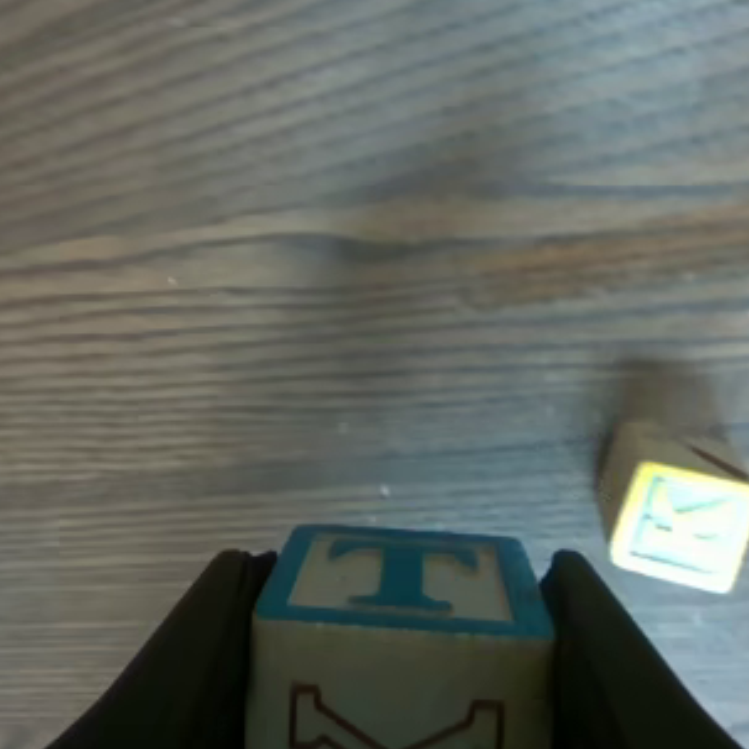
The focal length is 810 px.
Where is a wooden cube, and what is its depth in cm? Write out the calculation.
Position in the image: (401, 651)
Edges: (253, 642), (552, 642)
Apparent size = 552 − 253 = 299 px
Actual size ≈ 2.8 cm
Depth = focal length × actual size / apparent size = 810 × 2.8 / 299 = 7.6 cm
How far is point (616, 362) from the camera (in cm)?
21.9
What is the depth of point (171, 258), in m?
0.231
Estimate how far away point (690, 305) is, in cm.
21.3
